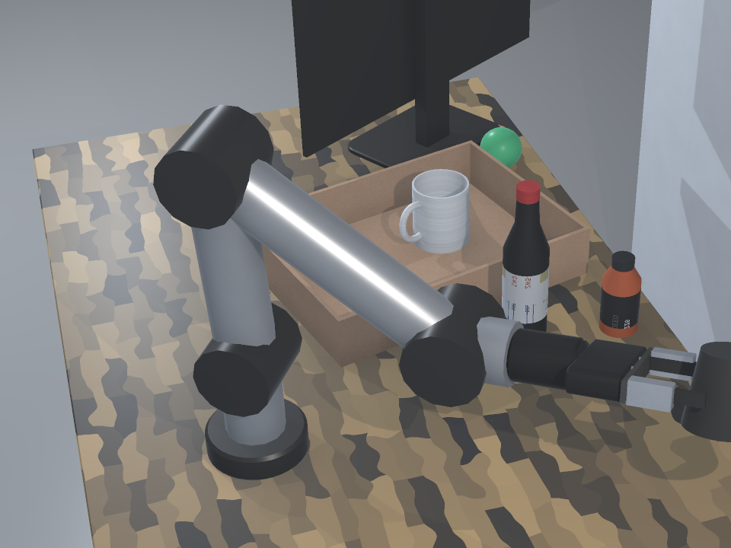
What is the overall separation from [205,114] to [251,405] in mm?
338

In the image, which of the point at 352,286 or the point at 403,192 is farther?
the point at 403,192

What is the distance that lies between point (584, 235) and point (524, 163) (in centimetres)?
32.9

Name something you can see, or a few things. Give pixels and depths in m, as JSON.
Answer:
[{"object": "mug", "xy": [438, 211], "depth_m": 2.004}, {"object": "monitor", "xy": [394, 69], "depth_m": 2.194}]

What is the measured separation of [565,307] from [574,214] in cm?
24.2

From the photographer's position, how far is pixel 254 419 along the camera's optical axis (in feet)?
5.400

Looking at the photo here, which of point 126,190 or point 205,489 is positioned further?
point 126,190

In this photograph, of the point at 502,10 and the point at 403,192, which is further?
the point at 502,10

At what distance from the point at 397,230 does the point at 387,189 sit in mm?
70

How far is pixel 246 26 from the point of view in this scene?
14.345 ft

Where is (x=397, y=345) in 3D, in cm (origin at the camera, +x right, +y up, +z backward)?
(4.2, -9.6, -187.2)

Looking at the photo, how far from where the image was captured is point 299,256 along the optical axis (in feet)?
4.898

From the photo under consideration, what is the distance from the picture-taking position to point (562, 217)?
199.7cm

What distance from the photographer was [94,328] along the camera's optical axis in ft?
6.340

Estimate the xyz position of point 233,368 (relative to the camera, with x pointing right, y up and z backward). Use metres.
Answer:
(-0.149, -0.107, -1.584)

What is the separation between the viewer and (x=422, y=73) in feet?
7.280

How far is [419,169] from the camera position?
7.012ft

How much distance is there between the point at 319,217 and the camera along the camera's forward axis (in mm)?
1491
